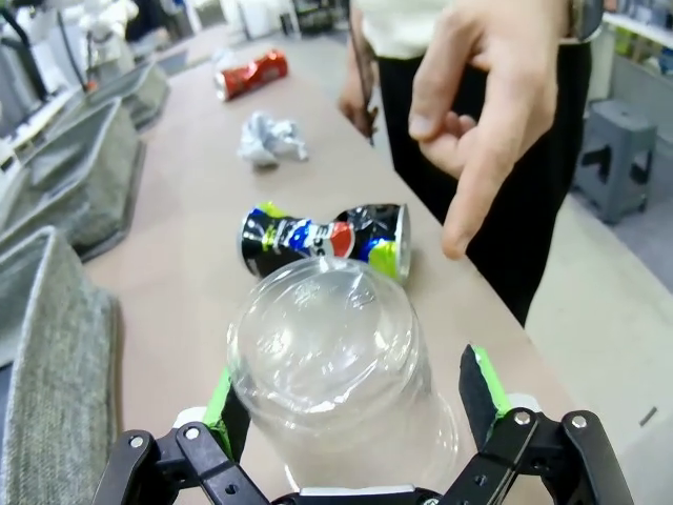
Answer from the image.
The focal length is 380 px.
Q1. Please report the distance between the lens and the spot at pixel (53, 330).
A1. About 19.1 cm.

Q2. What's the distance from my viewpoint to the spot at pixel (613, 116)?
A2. Around 130.4 cm.

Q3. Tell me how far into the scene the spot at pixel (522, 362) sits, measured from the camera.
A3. I'd say 19.2 cm.

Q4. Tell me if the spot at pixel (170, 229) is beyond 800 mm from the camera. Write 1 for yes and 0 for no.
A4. 0

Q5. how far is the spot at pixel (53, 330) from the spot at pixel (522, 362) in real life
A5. approx 27.8 cm

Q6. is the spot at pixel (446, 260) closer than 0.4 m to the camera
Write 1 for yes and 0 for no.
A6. 1

